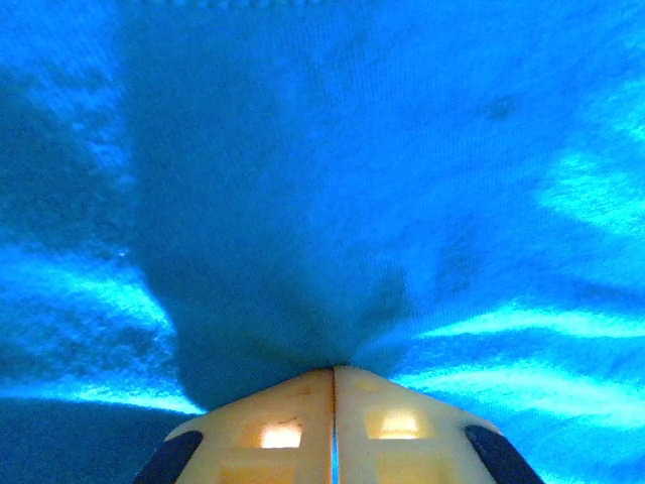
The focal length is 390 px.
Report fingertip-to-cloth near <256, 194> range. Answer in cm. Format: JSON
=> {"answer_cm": 5.4}
